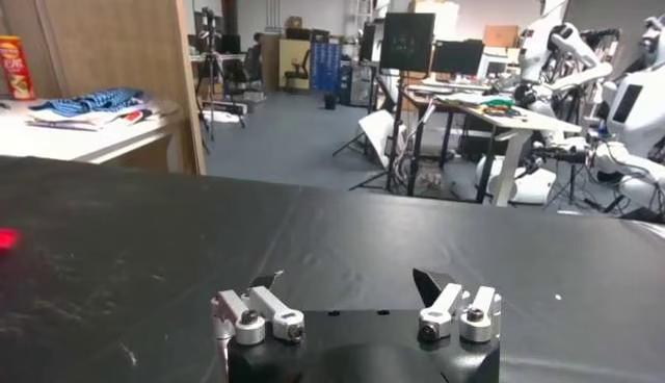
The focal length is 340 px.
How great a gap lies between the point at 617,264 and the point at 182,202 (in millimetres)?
647

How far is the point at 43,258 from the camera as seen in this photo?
40.0cm

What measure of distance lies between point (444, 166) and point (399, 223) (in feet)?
9.886

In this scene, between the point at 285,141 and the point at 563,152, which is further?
the point at 285,141

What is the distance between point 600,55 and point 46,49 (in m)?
3.293

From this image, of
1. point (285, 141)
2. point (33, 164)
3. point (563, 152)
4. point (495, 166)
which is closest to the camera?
point (33, 164)

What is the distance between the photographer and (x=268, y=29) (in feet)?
20.843

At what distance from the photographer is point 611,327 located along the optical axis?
0.358 meters

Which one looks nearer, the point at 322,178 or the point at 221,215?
the point at 221,215

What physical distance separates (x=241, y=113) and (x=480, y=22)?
4515 mm

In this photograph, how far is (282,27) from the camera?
6365 millimetres

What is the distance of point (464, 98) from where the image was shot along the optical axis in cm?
183.7

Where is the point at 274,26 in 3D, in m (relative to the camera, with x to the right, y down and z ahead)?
(-1.123, -3.182, 6.360)

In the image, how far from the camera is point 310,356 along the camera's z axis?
0.137 metres

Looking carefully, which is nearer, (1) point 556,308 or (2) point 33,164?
(1) point 556,308

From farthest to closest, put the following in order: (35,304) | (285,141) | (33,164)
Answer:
(285,141) → (33,164) → (35,304)

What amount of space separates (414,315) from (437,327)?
0.70 inches

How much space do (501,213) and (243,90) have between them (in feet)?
18.427

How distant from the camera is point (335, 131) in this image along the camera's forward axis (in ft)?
14.244

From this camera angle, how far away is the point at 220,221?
50.8 centimetres

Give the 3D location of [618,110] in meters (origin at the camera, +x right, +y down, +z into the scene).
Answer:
(1.278, -0.389, 1.525)

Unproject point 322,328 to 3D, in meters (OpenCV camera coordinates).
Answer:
(-0.006, 0.059, 0.154)

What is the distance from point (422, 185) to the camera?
9.143ft
